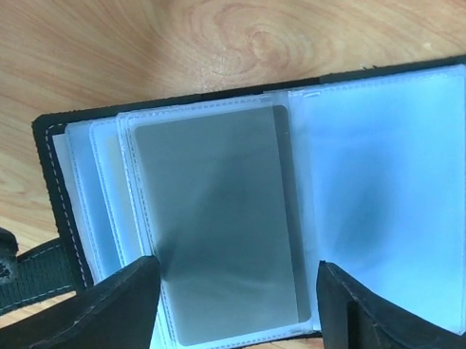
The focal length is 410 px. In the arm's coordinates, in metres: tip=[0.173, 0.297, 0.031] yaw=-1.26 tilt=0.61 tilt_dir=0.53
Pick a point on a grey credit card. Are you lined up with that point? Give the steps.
Grey credit card: pixel (214, 159)
Going straight down, the gripper lands at: (237, 266)
Error right in the image ≈ -0.007 m
Error up in the image ≈ 0.040 m
Image right, in the arm's axes = (cos(yaw), sin(yaw)) = (cos(-1.26), sin(-1.26)) = (0.306, -0.952)
Image up, in the arm's axes = (-sin(yaw), cos(yaw)) = (0.952, 0.306)
Move = error right · image right + error up · image up = -0.007 · (0.306, -0.952) + 0.040 · (0.952, 0.306) = (0.036, 0.019) m
Target = tip + move = (0.173, 0.297) + (0.036, 0.019) = (0.209, 0.316) m
Length of the move = √(0.036² + 0.019²) = 0.041 m
Lined up (within 0.02 m)? 0.041 ≥ 0.02, so no
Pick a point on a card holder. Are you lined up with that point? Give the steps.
Card holder: pixel (252, 182)
Going straight down, the gripper lands at: (237, 266)
Error right in the image ≈ 0.006 m
Error up in the image ≈ 0.031 m
Image right, in the arm's axes = (cos(yaw), sin(yaw)) = (cos(-1.26), sin(-1.26)) = (0.306, -0.952)
Image up, in the arm's axes = (-sin(yaw), cos(yaw)) = (0.952, 0.306)
Move = error right · image right + error up · image up = 0.006 · (0.306, -0.952) + 0.031 · (0.952, 0.306) = (0.031, 0.004) m
Target = tip + move = (0.173, 0.297) + (0.031, 0.004) = (0.204, 0.301) m
Length of the move = √(0.031² + 0.004²) = 0.031 m
Lined up (within 0.02 m)? 0.031 ≥ 0.02, so no
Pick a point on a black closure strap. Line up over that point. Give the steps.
Black closure strap: pixel (43, 282)
Going straight down, the gripper lands at: (237, 266)
Error right in the image ≈ -0.064 m
Error up in the image ≈ 0.000 m
Image right, in the arm's axes = (cos(yaw), sin(yaw)) = (cos(-1.26), sin(-1.26)) = (0.306, -0.952)
Image up, in the arm's axes = (-sin(yaw), cos(yaw)) = (0.952, 0.306)
Move = error right · image right + error up · image up = -0.064 · (0.306, -0.952) + 0.000 · (0.952, 0.306) = (-0.020, 0.061) m
Target = tip + move = (0.173, 0.297) + (-0.020, 0.061) = (0.153, 0.358) m
Length of the move = √((-0.020)² + 0.061²) = 0.064 m
Lined up before the move (within 0.02 m)? 0.064 ≥ 0.02, so no
